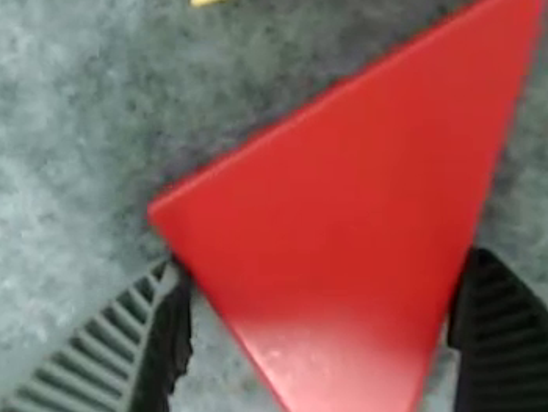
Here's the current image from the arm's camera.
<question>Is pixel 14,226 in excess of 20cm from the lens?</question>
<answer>No</answer>
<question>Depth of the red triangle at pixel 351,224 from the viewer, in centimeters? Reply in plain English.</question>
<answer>Maybe 11.7cm.</answer>
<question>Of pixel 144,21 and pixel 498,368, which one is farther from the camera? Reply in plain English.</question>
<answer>It's pixel 144,21.</answer>
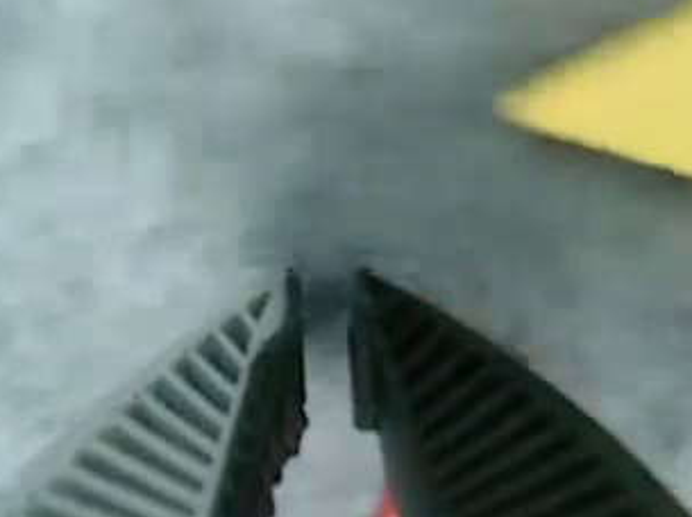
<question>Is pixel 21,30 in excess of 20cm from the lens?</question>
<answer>No</answer>
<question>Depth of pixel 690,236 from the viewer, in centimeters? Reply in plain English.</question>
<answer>Maybe 12.4cm.</answer>
